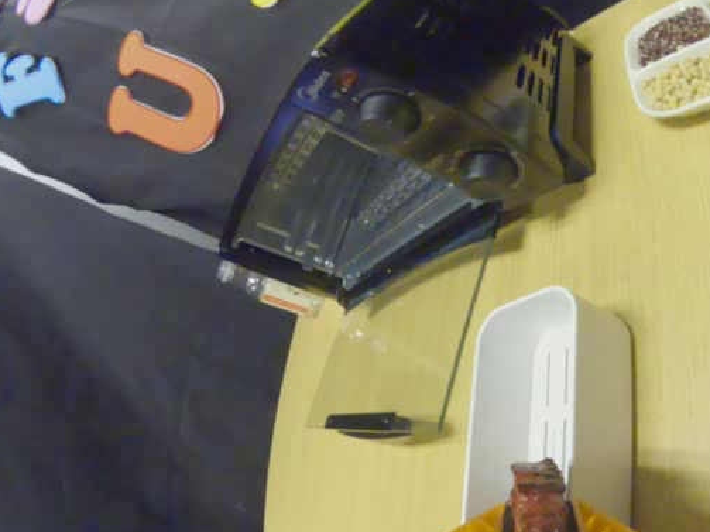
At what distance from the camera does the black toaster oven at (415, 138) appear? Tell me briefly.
That's 26.0 cm.
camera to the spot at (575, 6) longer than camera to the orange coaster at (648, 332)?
I can't find the orange coaster in this picture.
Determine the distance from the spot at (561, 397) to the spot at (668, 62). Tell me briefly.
26.6 cm or so.
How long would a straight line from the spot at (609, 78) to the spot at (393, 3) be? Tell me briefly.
Roughly 20.9 cm in a straight line.
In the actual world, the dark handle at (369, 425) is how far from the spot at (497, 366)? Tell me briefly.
Straight line: 14.7 cm.
